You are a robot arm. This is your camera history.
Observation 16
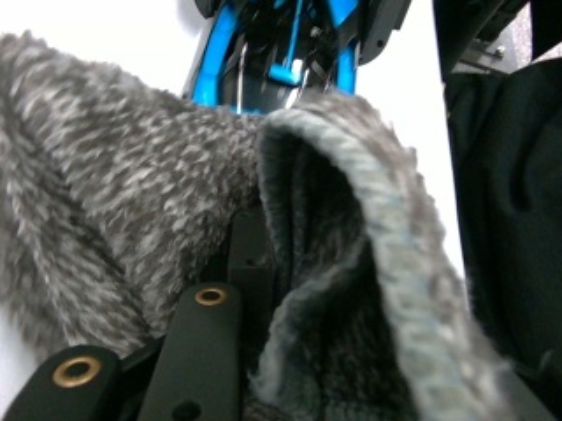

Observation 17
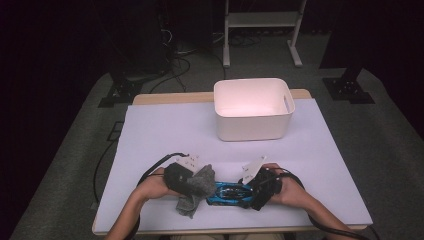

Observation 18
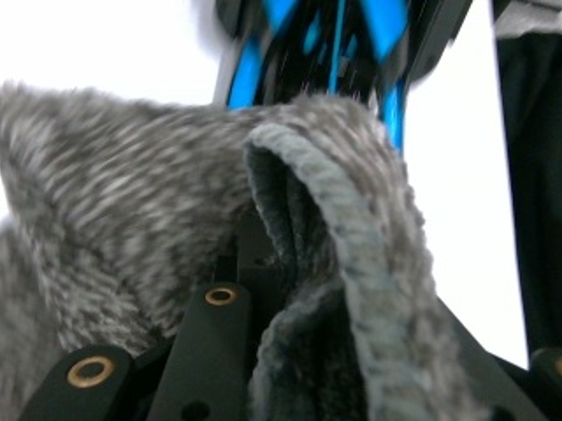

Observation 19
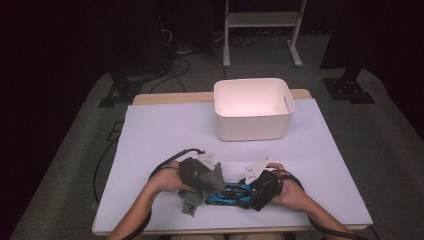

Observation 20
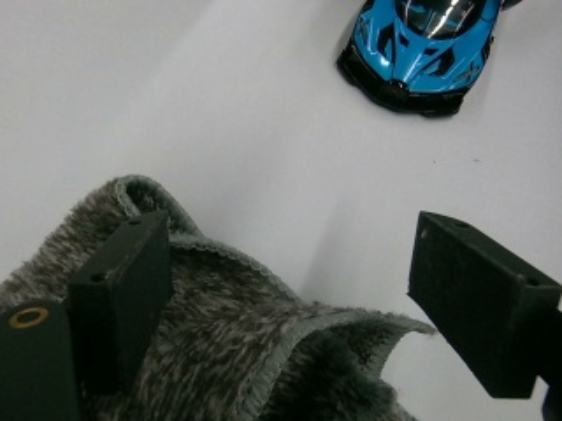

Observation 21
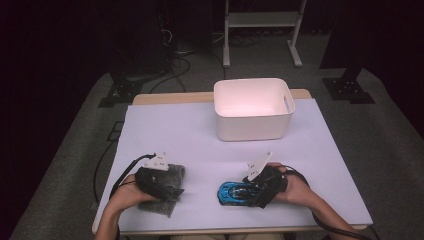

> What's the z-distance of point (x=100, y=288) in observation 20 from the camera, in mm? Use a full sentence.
The distance from the camera to point (x=100, y=288) in observation 20 comes out to 61 mm.
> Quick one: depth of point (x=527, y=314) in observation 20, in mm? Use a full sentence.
In camera coordinates, point (x=527, y=314) in observation 20 has a depth of 69 mm.
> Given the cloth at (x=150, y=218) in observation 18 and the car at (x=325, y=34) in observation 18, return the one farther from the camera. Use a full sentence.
Between the cloth at (x=150, y=218) in observation 18 and the car at (x=325, y=34) in observation 18, the greater distance from the camera belongs to the car.
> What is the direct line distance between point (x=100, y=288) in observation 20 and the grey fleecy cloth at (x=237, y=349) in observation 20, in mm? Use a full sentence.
Measured in 3D, the distance from point (x=100, y=288) in observation 20 to the grey fleecy cloth at (x=237, y=349) in observation 20 is 44 mm.
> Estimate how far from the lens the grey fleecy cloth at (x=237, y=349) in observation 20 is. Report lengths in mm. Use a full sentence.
The grey fleecy cloth at (x=237, y=349) in observation 20 is at a depth of 94 mm.
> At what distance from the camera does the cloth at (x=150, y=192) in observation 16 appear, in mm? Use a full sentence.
By my estimate, the cloth at (x=150, y=192) in observation 16 is 89 mm from the camera.
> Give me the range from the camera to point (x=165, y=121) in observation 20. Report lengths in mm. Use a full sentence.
Along the camera's viewing axis, point (x=165, y=121) in observation 20 is 177 mm out.
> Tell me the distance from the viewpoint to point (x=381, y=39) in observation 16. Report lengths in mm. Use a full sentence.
The z-distance from the camera to point (x=381, y=39) in observation 16 is 166 mm.
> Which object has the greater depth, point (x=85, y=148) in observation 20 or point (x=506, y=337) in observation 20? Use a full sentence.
Looking at point (x=85, y=148) in observation 20 and point (x=506, y=337) in observation 20, the one further back is point (x=85, y=148) in observation 20.
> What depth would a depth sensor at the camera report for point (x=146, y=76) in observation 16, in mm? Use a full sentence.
From the lens, point (x=146, y=76) in observation 16 is about 160 mm away.
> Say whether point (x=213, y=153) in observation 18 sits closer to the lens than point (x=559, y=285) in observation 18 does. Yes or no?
Yes
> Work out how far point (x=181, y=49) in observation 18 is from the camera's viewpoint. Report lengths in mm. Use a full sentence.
The distance from the camera to point (x=181, y=49) in observation 18 is 150 mm.
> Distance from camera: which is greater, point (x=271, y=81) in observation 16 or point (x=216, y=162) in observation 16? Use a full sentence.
As for point (x=271, y=81) in observation 16 and point (x=216, y=162) in observation 16, the farther away is point (x=271, y=81) in observation 16.
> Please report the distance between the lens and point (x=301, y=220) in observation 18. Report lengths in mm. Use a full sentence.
Measured from the camera, point (x=301, y=220) in observation 18 is 83 mm away.
